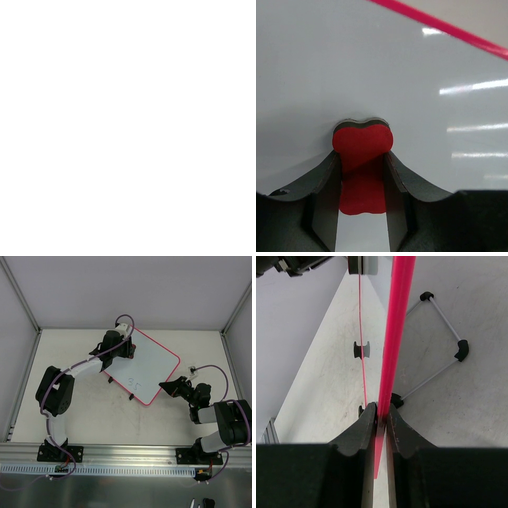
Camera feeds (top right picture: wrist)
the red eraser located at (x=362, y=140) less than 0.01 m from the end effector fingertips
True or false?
false
